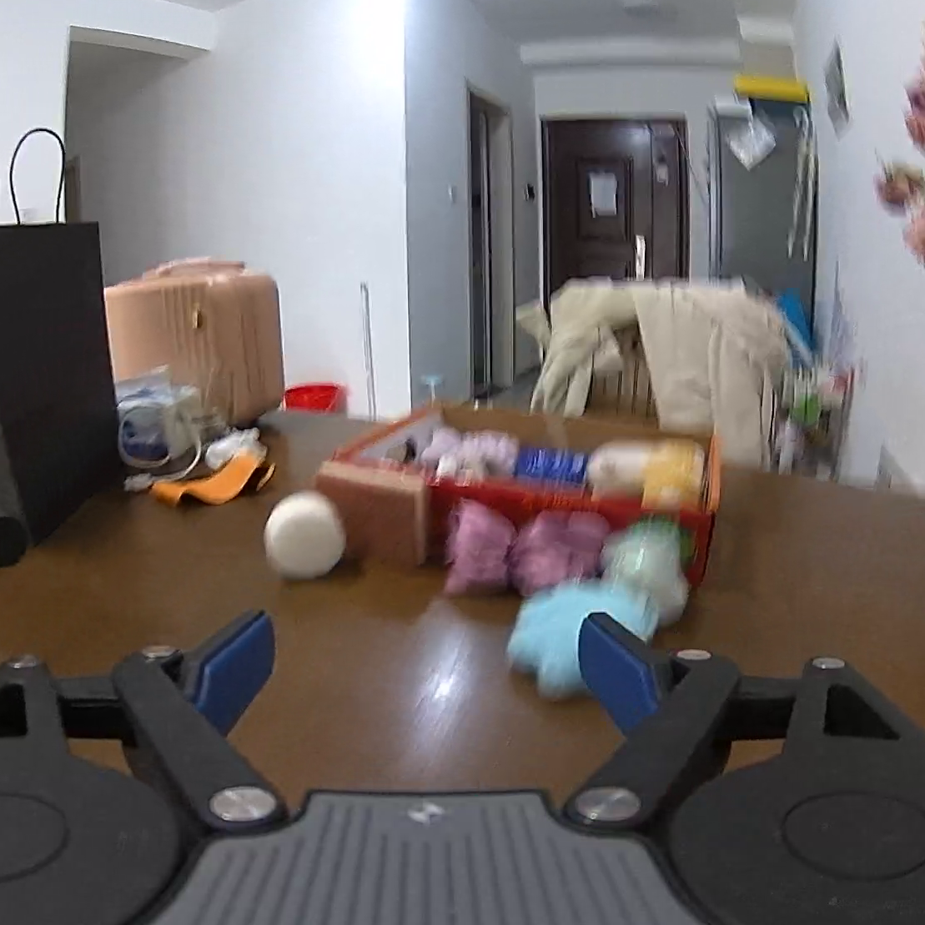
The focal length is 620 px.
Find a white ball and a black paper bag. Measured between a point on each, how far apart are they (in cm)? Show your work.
White ball: pixel (303, 535), depth ≈ 47.1 cm
Black paper bag: pixel (10, 365), depth ≈ 50.5 cm
Difference across the image ≈ 35.4 cm
Depth difference = 50.5 - 47.1 = 3.4 cm
Total distance = √(difference across the image² + depth difference²) = √(35.4² + 3.4²) = 35.6 cm
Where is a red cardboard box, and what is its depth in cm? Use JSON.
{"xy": [379, 444], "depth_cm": 61.8}
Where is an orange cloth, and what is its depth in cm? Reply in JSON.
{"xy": [213, 483], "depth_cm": 67.1}
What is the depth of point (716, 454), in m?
0.535
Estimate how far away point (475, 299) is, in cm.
391.7
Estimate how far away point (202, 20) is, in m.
2.853
